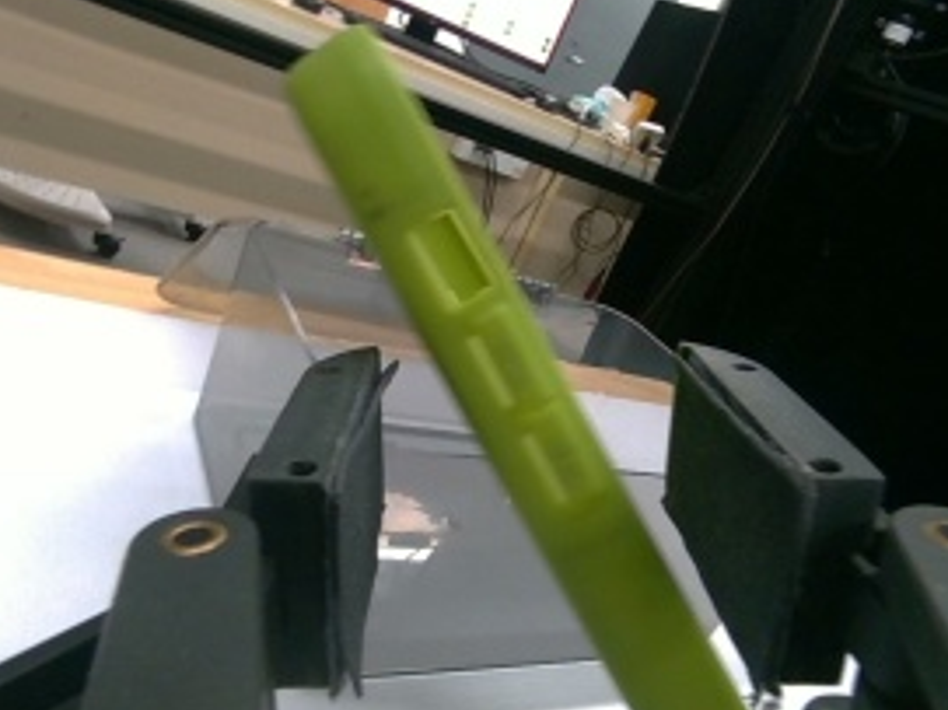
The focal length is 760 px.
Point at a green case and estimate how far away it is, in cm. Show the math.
Location: (362, 113)
Edge pixels: (486, 448), (575, 399)
Apparent size = √((575 - 486)² + (448 - 399)²) = 102 px
Real size ≈ 1.3 cm
Depth = focal length × real size / apparent size = 760 × 1.3 / 102 = 9.7 cm
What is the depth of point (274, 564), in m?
0.071
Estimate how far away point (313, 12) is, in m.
1.423
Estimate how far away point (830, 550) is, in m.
0.072
